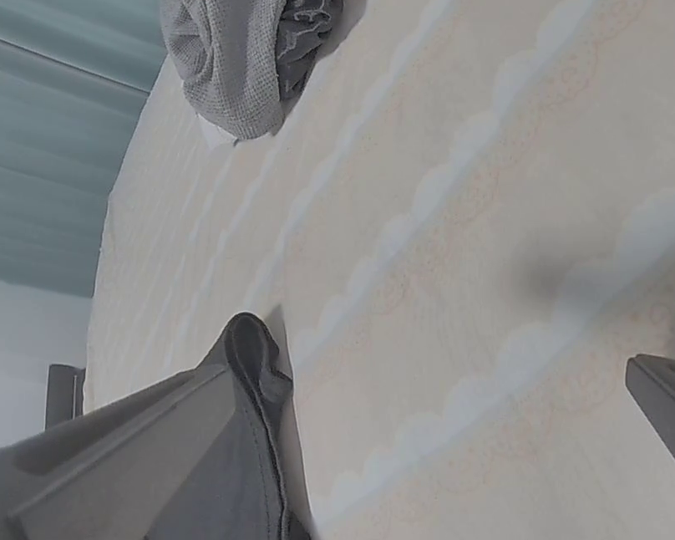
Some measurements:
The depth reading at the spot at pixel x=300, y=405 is 24 cm.
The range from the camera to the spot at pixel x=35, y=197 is 198 cm.
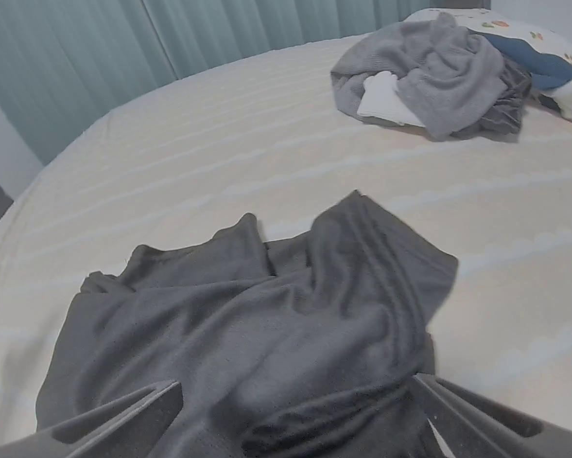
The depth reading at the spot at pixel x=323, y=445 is 9 cm.
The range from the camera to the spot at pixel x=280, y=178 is 28 cm.
